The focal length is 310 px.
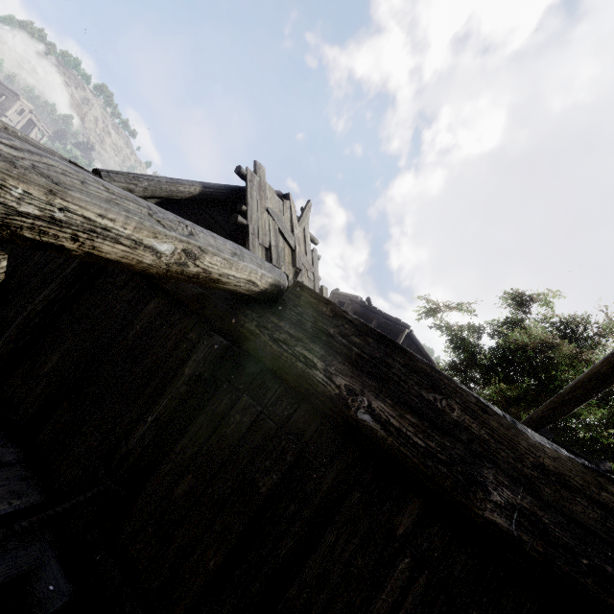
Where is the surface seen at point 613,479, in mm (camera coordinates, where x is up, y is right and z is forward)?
(-1104, 1966, 1969)

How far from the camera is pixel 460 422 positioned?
2.31m

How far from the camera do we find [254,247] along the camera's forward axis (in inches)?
278

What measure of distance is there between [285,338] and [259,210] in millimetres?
5670

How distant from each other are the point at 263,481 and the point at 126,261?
6.27 ft

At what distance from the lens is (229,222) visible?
28.2 feet

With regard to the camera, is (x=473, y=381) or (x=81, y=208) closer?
(x=81, y=208)

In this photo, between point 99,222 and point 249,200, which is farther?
point 249,200

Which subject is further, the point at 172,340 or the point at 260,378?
the point at 172,340

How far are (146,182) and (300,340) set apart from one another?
5285 millimetres

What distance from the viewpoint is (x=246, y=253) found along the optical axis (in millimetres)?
2586

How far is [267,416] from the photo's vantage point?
268 centimetres

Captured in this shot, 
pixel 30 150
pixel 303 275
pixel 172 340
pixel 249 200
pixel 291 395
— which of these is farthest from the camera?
pixel 303 275

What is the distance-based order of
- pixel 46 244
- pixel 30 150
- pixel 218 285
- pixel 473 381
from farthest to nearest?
pixel 473 381
pixel 218 285
pixel 46 244
pixel 30 150

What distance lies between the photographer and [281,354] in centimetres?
269

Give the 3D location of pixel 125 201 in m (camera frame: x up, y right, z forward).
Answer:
(0.53, -0.92, 1.56)

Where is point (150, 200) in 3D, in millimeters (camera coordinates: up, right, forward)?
(2265, -3321, 6500)

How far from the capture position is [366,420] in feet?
7.78

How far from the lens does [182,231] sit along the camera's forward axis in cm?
190

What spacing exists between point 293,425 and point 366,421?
64 centimetres

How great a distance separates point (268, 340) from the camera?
276 centimetres

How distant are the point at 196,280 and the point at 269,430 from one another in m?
1.40

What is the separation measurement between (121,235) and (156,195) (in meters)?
5.60
